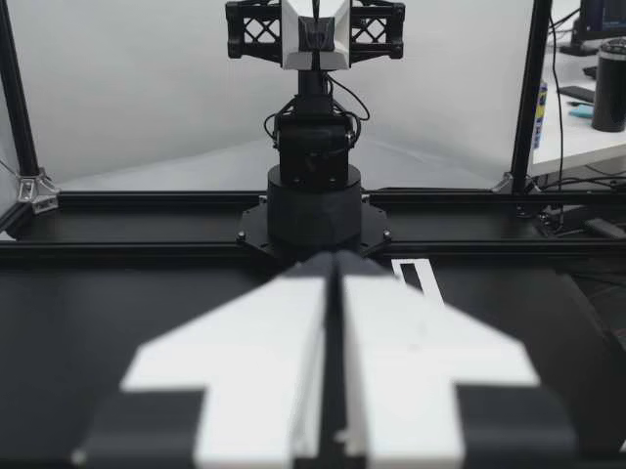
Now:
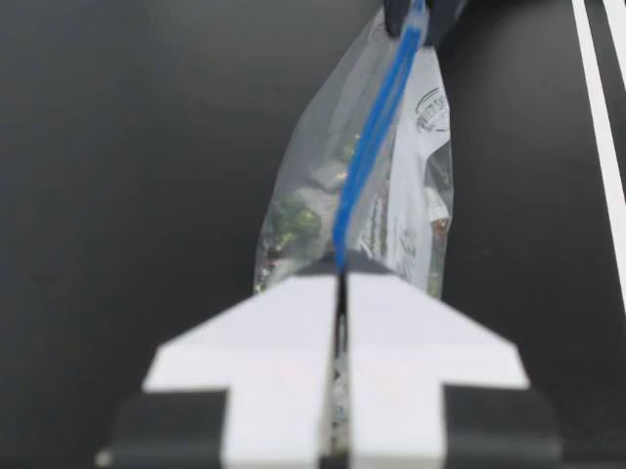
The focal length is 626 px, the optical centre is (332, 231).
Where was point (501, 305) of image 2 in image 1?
out of view
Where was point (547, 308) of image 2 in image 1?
out of view
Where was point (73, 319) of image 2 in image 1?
out of view
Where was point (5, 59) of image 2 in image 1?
out of view
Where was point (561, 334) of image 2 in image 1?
out of view
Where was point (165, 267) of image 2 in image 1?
out of view
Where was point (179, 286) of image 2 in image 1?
out of view
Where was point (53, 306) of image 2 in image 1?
out of view
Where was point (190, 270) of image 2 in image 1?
out of view
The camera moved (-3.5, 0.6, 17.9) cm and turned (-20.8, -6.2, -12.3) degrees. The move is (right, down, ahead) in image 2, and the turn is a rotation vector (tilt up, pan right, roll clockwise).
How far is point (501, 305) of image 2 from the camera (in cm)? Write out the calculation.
Same point in image 1: out of view, so can't triangulate
Depth ≈ 34.4 cm
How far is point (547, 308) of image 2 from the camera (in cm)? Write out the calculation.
Same point in image 1: out of view, so can't triangulate
Depth ≈ 34.4 cm
